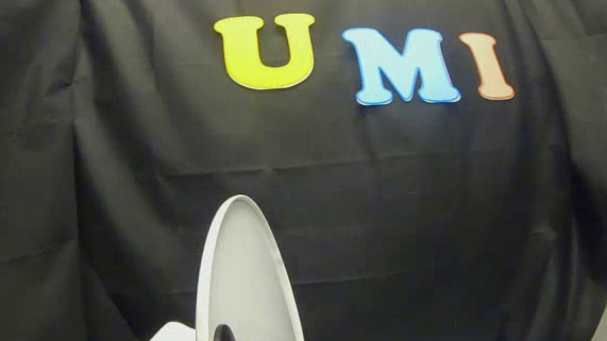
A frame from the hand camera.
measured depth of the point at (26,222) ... 0.682 meters
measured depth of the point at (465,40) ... 1.138 meters
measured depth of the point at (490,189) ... 1.088 meters
